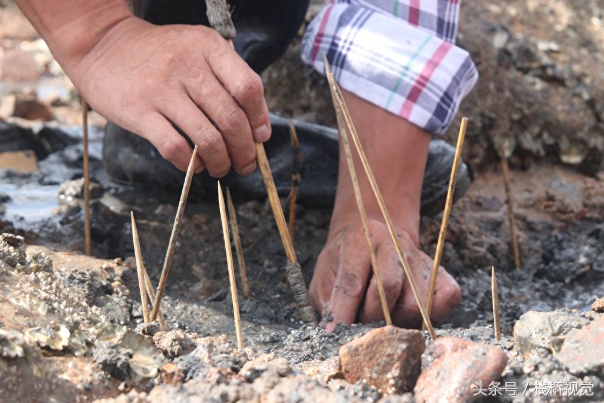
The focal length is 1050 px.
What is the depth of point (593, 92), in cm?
116.6
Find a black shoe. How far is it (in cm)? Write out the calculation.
Position in the image: (314, 168)
Endpoints: (105, 161), (468, 177)
Size in pixels = sqrt((468 - 105)**2 + (177 - 161)**2) = 363 px
Actual size ~ 31.7 cm
Depth = focal length * actual size / size in pixels = 1050 * 31.7 / 363 = 91.7 cm
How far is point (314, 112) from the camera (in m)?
1.096
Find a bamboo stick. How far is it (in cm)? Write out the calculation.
Position in the image: (379, 197)
Endpoints: (324, 55), (435, 337)
Size in pixels = sqrt((435 - 324)**2 + (337 - 55)**2) = 303 px
Actual size ~ 18.4 cm
Depth = focal length * actual size / size in pixels = 1050 * 18.4 / 303 = 63.8 cm
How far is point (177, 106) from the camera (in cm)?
71.1
